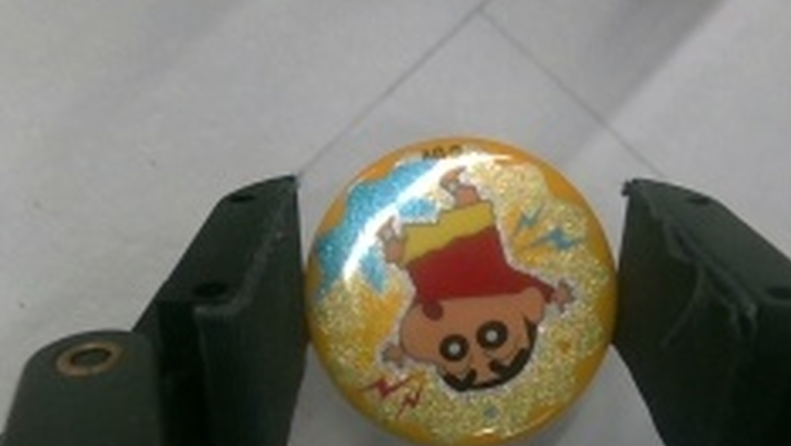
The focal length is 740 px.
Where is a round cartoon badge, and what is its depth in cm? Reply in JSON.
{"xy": [458, 261], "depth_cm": 9.4}
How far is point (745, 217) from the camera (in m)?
0.13
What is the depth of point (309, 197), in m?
0.13
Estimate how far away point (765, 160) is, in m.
0.13
